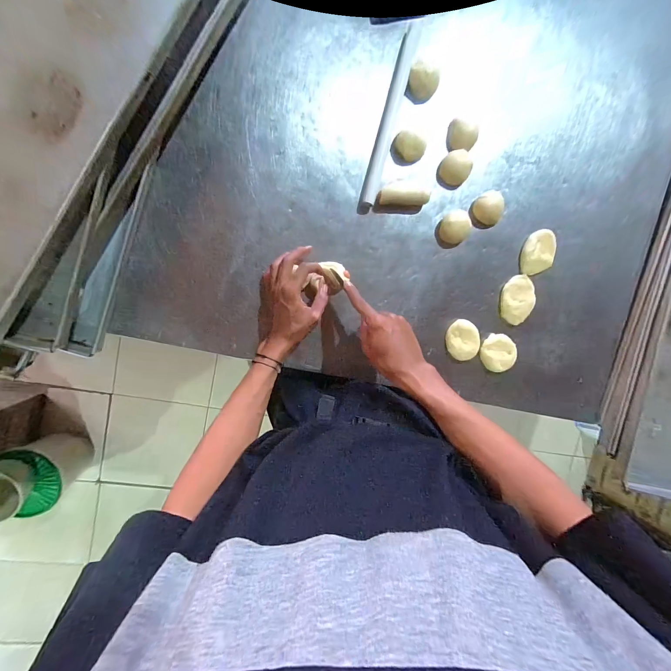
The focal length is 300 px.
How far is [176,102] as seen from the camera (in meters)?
0.436

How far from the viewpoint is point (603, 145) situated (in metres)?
0.569

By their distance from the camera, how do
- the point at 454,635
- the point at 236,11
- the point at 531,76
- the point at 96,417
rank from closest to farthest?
1. the point at 454,635
2. the point at 236,11
3. the point at 531,76
4. the point at 96,417

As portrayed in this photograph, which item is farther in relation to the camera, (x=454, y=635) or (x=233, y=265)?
(x=233, y=265)

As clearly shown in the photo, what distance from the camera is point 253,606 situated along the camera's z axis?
0.649 ft

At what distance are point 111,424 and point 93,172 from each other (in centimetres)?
133.3

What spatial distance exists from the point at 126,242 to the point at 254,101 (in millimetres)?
303

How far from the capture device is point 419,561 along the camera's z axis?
0.214m

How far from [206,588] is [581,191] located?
82.1 cm

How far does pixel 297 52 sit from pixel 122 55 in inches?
10.16

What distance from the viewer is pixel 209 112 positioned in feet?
1.542

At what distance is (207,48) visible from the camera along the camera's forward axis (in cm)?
42.9

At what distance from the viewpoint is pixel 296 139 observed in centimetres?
49.5

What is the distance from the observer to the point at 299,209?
512 millimetres

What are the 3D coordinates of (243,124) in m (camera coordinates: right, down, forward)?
(-0.148, -0.340, 0.478)

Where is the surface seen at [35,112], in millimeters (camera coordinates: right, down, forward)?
(-365, -272, 360)

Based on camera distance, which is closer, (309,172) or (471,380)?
(309,172)

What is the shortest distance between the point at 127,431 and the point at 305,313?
1.363 meters

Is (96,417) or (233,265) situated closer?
(233,265)

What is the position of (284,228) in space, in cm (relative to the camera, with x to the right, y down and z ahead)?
(-8.7, -18.4, 51.0)

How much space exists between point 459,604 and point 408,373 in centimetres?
26.2

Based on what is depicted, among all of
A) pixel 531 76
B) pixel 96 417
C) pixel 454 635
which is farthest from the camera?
pixel 96 417

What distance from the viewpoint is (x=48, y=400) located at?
125.7 cm
